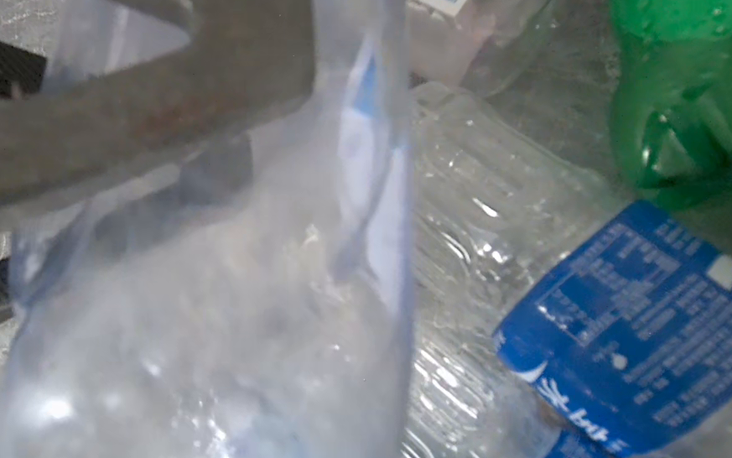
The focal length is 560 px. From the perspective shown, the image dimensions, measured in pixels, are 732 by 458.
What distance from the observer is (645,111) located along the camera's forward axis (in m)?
0.22

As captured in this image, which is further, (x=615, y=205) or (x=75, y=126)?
(x=615, y=205)

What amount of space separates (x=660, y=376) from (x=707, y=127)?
7.1cm

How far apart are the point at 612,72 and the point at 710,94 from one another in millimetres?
69

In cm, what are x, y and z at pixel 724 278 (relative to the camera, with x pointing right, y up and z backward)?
(8.8, -1.2, -19.0)

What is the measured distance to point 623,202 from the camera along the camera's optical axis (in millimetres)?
203

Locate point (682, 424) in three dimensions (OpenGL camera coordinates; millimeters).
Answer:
(75, -47, -182)

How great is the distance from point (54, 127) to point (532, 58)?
245 mm

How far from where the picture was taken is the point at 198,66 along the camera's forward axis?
0.208ft

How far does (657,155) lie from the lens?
0.697 ft

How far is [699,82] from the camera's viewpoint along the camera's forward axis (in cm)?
20.6

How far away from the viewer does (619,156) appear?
224 mm

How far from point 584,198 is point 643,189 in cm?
3.1

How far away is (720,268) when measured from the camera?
0.19 meters

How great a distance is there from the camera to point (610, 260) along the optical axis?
192mm

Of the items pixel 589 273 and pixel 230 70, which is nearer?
pixel 230 70

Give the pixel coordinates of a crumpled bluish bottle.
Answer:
(210, 327)

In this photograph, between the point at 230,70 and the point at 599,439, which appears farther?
the point at 599,439
